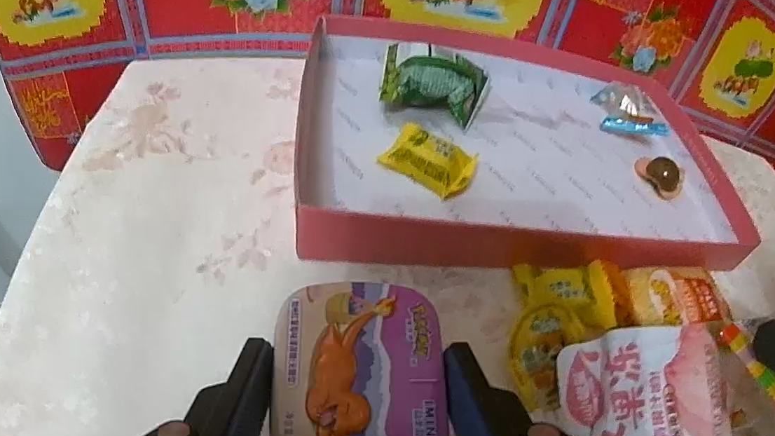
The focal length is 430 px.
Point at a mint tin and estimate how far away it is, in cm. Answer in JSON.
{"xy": [362, 385], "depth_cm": 10.5}
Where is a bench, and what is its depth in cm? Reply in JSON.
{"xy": [127, 217], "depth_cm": 18.0}
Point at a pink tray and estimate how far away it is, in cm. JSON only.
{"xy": [513, 245], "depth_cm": 16.8}
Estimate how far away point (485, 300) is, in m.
0.175
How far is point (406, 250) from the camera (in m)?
0.172
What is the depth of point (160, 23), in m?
0.249
